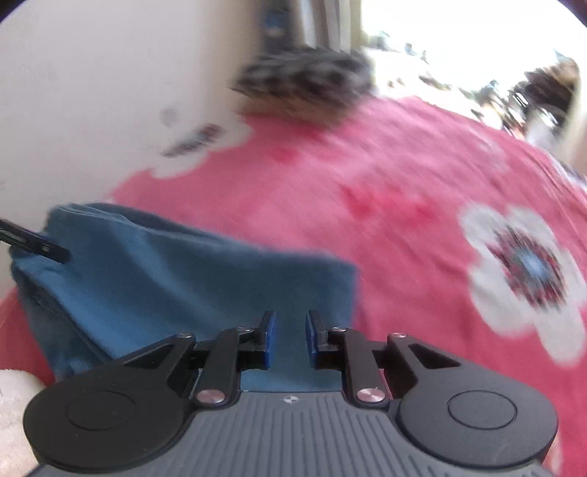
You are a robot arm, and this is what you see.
Operator: Please estimate how far the spot at pixel column 429, row 218 lies from the spot at pixel column 113, row 286.
A) 35.3 cm
B) 169.8 cm
C) 16.1 cm
D) 77.4 cm
Robot: A
Operator: Could you estimate how far the spot at pixel column 215, row 356 is from the camera?
A) 4.3 cm
B) 7.5 cm
C) 1.5 cm
D) 2.5 cm
Robot: B
Operator: I need the actual distance from the spot at pixel column 86, row 295 to the spot at pixel column 215, row 356, not the on-screen one.
A) 17.7 cm
B) 25.4 cm
Robot: B
Operator: Please report the distance between the lens and the spot at pixel column 508, row 286.
A) 22.1 cm
B) 14.4 cm
Robot: A
Operator: Estimate how far from the lens the spot at pixel column 113, row 286 is.
A) 39.5 cm
B) 23.0 cm
Robot: B
Operator: Along the viewing direction, how far away is the spot at pixel column 511, row 174?
A) 35.8 cm
B) 74.2 cm
Robot: A
Operator: I want to know how far the spot at pixel column 293, row 374 is from the camera.
A) 16.5 cm
B) 24.5 cm
Robot: A
